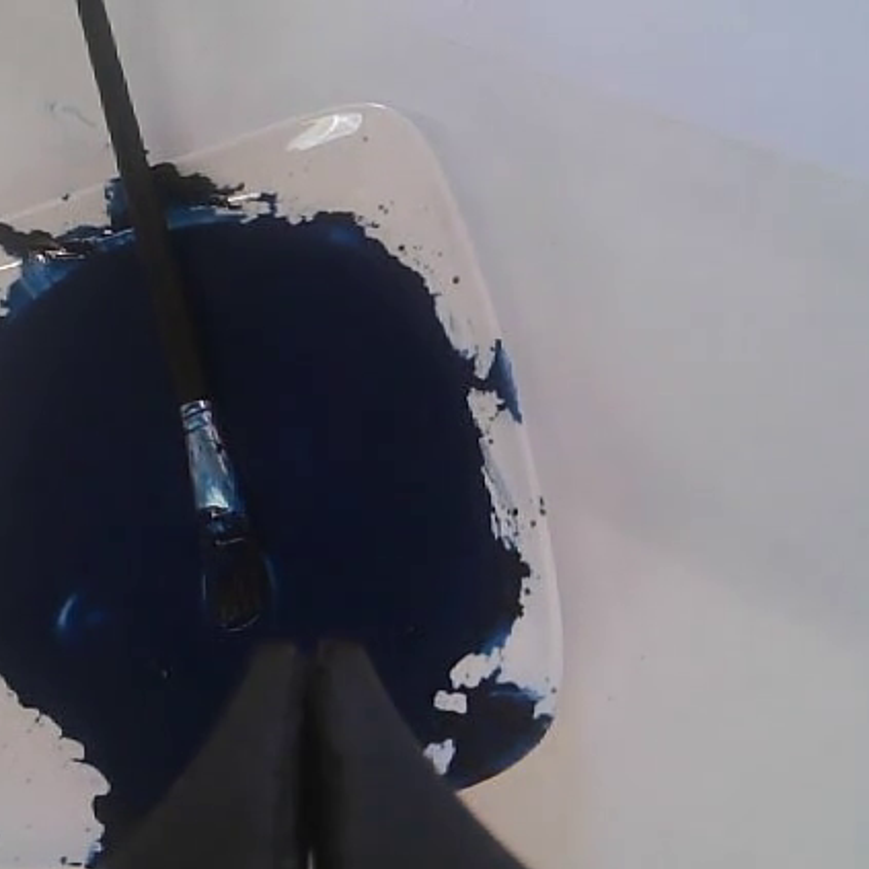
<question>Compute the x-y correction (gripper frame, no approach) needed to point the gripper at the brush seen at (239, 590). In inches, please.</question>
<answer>left: 0.8, down: 3.5</answer>
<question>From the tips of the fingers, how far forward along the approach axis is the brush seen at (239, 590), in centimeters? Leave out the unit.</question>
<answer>19.6</answer>
